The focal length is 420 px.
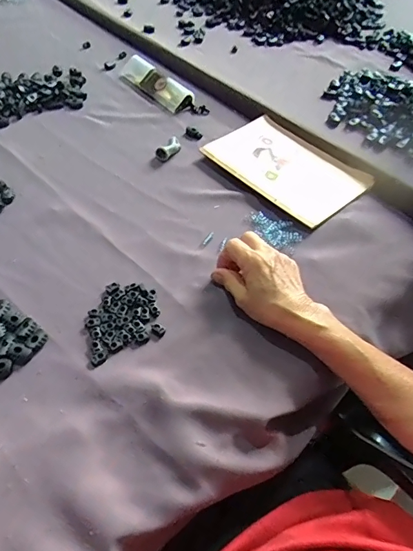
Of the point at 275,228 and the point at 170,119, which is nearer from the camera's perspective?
the point at 275,228

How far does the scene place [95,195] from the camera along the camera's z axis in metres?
0.560

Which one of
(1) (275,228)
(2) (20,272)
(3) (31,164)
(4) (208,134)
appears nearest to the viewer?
(2) (20,272)

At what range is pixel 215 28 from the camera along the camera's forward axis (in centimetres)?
88.0

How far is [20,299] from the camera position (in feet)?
1.488

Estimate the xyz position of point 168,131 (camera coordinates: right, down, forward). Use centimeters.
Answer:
(-6.0, -22.4, 66.1)

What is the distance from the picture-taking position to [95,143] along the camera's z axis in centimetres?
63.4

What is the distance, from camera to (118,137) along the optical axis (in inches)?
25.54

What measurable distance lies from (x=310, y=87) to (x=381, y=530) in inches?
26.35

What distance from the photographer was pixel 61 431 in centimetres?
36.5

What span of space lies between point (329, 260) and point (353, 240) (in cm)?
5.0

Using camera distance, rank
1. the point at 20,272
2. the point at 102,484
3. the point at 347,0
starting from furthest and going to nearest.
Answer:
the point at 347,0 > the point at 20,272 > the point at 102,484

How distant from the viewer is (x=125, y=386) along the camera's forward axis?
0.390 metres

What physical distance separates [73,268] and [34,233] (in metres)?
0.075

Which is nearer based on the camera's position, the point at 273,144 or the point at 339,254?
the point at 339,254

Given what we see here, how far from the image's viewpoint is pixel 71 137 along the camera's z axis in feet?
2.085

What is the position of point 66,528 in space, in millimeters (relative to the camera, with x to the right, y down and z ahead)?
(-106, 191, 319)

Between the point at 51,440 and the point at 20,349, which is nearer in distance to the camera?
the point at 51,440

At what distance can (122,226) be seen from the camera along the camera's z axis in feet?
1.748

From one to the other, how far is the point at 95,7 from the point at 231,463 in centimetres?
95.0

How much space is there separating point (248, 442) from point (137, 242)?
26.4cm

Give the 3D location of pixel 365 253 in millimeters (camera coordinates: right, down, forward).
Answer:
(193, -26, 516)

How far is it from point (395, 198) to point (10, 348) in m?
0.504
